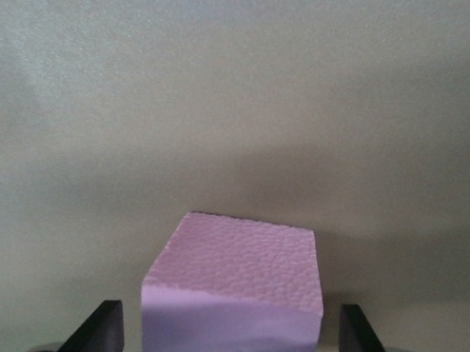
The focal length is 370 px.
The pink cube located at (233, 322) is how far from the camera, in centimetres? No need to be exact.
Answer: 12 centimeters
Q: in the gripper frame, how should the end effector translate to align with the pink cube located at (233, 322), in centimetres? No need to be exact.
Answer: right by 0 centimeters, then up by 2 centimeters
